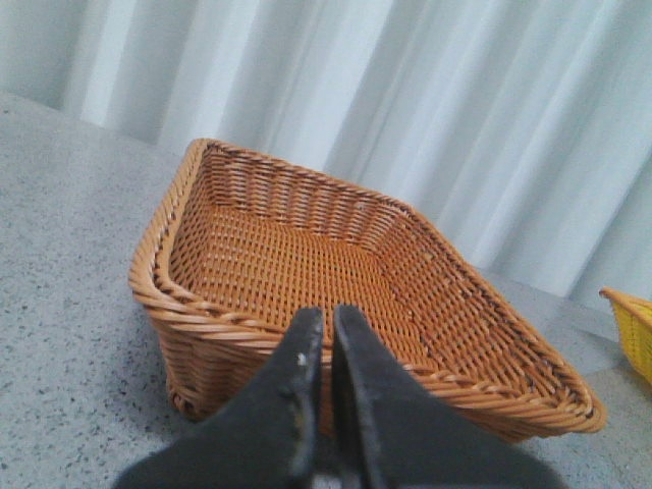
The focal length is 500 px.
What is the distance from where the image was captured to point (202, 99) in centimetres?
62.1

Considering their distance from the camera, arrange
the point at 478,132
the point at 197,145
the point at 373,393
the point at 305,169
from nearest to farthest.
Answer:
the point at 373,393, the point at 197,145, the point at 305,169, the point at 478,132

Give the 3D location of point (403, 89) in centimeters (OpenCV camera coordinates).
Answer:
(10.2, -17.8, 66.3)

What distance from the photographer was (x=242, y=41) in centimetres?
58.6

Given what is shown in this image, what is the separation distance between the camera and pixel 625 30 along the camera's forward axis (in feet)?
2.15

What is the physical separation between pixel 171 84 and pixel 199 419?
501 mm

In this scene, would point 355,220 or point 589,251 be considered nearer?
point 355,220

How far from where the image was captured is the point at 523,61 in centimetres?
66.8

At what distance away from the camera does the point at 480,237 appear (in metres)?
0.70

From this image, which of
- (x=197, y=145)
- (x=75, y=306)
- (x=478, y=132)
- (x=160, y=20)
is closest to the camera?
(x=75, y=306)

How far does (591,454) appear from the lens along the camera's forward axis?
33.8 centimetres

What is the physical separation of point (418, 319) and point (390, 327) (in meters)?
0.03

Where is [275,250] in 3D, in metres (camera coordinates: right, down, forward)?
(-0.042, 0.021, 0.416)

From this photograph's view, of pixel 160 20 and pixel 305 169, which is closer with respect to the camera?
pixel 305 169

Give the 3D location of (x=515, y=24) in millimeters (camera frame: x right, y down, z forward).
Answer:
(240, -253, 643)

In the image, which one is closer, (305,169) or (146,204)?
(146,204)

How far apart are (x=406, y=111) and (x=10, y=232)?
49.1 cm

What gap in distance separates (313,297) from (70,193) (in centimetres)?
20.6

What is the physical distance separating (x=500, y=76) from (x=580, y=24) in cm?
10.6

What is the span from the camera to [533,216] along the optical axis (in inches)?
28.58

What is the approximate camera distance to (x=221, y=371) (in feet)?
0.68

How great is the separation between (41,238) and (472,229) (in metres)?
0.55

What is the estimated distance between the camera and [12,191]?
362 mm
